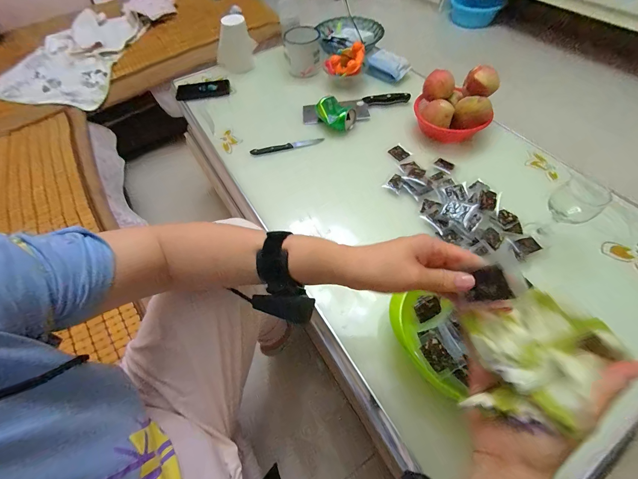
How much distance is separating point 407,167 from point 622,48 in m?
1.723

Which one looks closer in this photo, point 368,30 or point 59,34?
point 368,30

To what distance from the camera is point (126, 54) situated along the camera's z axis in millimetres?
1161

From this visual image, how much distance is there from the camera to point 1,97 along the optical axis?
1075 millimetres

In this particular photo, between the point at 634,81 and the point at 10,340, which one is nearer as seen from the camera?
the point at 10,340

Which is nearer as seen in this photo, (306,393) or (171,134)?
(306,393)

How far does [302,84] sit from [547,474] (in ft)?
3.185

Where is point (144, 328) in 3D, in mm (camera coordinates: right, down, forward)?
(-252, 128, 398)

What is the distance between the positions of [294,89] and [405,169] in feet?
1.615

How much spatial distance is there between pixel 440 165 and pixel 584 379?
53.7cm

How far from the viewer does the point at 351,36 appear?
0.963m

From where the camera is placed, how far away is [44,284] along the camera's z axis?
21.0cm

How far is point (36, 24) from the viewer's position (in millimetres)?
1504

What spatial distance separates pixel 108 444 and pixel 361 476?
2.248 ft

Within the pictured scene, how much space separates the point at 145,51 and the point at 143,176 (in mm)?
528

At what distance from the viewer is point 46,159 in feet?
3.021

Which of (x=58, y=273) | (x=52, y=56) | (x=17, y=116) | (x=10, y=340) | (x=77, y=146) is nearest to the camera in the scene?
(x=10, y=340)

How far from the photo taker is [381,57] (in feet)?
2.840

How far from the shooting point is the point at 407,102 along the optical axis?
0.787 m

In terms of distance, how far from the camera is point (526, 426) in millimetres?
213

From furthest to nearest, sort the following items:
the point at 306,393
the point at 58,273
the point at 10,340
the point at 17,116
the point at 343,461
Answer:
the point at 17,116 → the point at 306,393 → the point at 343,461 → the point at 58,273 → the point at 10,340

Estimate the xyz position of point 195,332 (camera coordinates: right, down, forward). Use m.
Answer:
(-0.173, 0.131, 0.386)

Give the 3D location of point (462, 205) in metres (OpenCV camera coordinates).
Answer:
(0.285, -0.069, 0.548)
